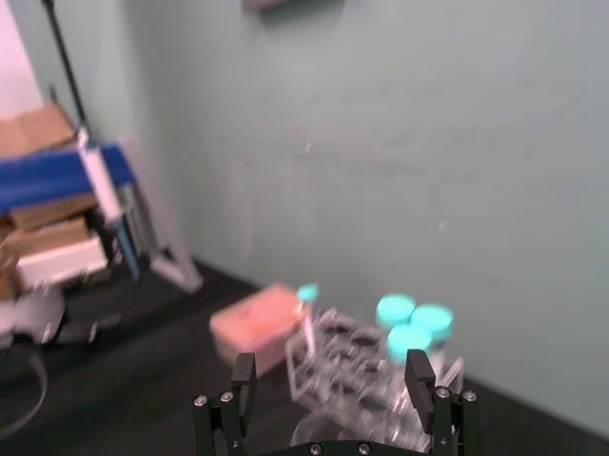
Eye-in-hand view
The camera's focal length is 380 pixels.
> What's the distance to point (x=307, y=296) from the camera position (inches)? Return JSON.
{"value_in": 15.1}
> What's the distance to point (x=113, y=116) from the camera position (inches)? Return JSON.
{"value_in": 63.7}
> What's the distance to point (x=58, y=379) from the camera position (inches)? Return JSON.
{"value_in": 17.4}
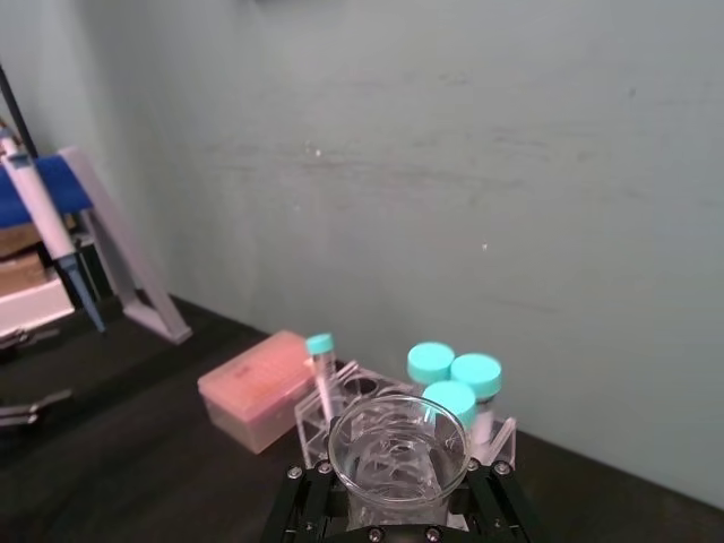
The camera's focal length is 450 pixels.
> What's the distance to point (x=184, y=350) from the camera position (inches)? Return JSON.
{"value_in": 23.8}
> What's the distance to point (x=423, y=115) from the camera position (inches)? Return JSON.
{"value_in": 25.7}
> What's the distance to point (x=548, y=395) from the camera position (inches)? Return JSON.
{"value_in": 27.6}
